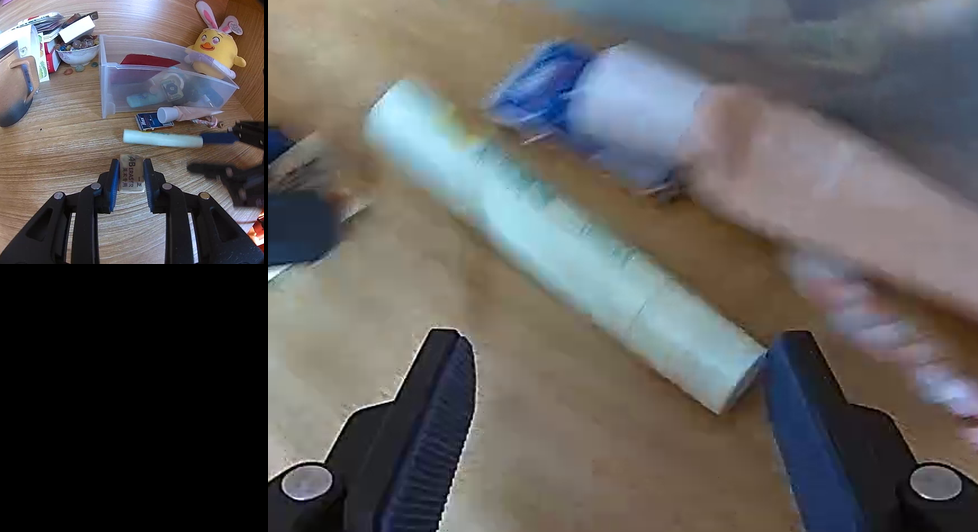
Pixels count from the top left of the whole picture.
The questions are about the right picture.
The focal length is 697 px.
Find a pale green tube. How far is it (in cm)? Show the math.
Position in the image: (583, 260)
Opposite edges: (534, 280), (586, 213)
Apparent span = sqrt((586 - 534)^2 + (280 - 213)^2) = 85 px
Real span: about 1.7 cm
Distance from the camera = focal length * real span / apparent span = 697 * 1.7 / 85 = 13.9 cm
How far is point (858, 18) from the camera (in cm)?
11.8
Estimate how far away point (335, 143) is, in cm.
17.5
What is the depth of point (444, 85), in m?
0.181
